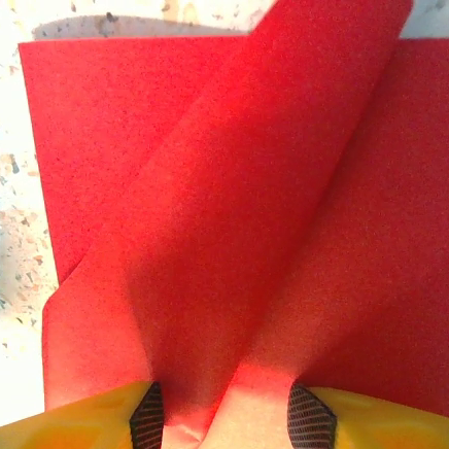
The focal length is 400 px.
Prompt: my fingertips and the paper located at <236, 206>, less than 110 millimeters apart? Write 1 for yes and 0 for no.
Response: 1

